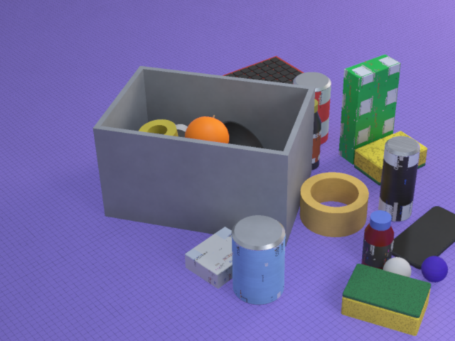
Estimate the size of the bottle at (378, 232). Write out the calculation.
Actual span ≈ 8.6 cm
Edge pixels: (375, 267), (381, 210)
Span in pixels = √((381 - 375)² + (267 - 210)²) = 57 px
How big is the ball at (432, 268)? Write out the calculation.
Actual span ≈ 3.6 cm
Edge pixels: (422, 263), (446, 275)
Span in pixels = √((446 - 422)² + (275 - 263)²) = 27 px
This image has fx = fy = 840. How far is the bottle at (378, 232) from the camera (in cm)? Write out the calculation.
Depth = focal length · actual span / span in pixels = 840 · 8.6 / 57 = 126.7 cm
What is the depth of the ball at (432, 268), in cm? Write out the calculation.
Depth = focal length · actual span / span in pixels = 840 · 3.6 / 27 = 112.0 cm
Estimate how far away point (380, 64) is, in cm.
139.5
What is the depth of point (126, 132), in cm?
124.9
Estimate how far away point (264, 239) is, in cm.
113.6
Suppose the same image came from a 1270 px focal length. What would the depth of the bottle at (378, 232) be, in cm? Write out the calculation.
Depth = focal length · actual span / span in pixels = 1270 · 8.6 / 57 = 191.6 cm
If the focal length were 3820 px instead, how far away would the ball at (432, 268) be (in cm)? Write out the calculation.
Depth = focal length · actual span / span in pixels = 3820 · 3.6 / 27 = 509.3 cm
